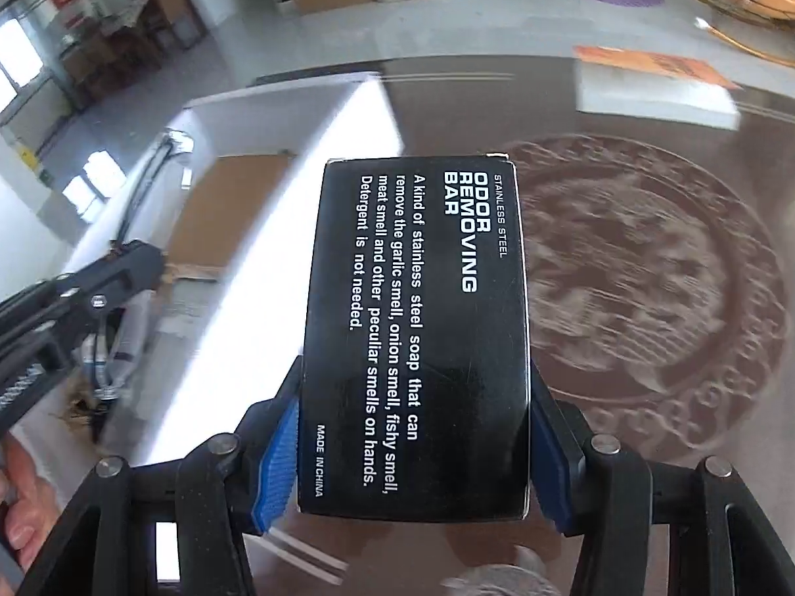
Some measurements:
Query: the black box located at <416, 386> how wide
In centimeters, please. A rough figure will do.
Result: around 6 centimeters
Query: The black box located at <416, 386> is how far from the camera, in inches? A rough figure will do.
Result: around 4 inches
